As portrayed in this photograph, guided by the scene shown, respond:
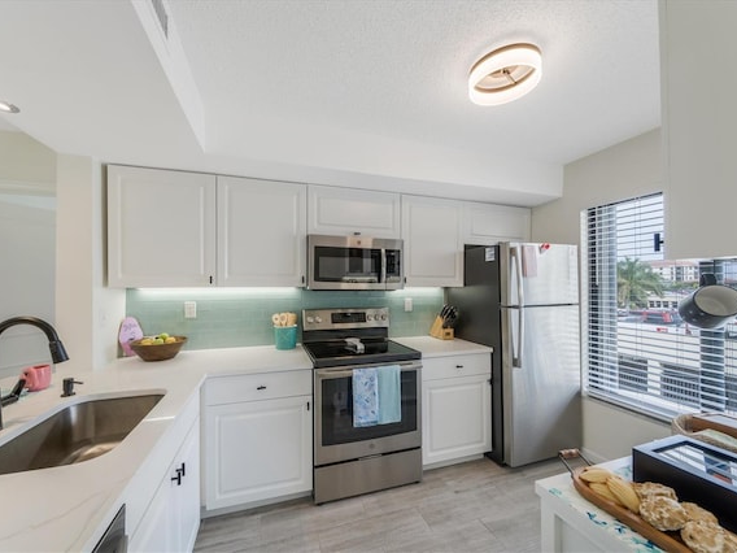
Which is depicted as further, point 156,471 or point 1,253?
point 1,253

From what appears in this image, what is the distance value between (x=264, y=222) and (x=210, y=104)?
0.77 metres

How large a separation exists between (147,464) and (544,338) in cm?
254

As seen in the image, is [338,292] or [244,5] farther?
[338,292]

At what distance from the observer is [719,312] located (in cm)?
116

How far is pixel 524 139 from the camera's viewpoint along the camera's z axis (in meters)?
2.28

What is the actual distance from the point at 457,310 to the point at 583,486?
6.55ft

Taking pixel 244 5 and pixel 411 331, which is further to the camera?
pixel 411 331

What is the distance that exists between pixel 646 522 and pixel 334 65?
1.95m

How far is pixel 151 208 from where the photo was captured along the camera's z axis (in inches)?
77.9

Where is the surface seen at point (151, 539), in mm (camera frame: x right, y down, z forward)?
(-730, 881, 1024)

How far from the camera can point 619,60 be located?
58.6 inches

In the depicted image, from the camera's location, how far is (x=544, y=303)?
2441 millimetres

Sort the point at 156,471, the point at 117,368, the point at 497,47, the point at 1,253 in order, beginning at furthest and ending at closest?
the point at 1,253
the point at 117,368
the point at 497,47
the point at 156,471

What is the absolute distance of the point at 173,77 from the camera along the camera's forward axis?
122cm

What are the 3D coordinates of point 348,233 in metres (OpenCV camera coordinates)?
(-0.16, -0.34, 2.43)

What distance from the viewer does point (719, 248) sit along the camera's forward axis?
2.08ft

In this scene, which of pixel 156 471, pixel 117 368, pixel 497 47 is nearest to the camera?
pixel 156 471

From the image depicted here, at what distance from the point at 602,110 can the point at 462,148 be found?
2.79 feet

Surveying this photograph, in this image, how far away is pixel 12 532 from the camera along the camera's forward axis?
2.01 feet

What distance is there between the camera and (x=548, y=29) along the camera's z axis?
129 cm

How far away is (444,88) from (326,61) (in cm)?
64

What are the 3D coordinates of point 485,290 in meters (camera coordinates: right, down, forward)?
(0.96, 0.11, 2.57)
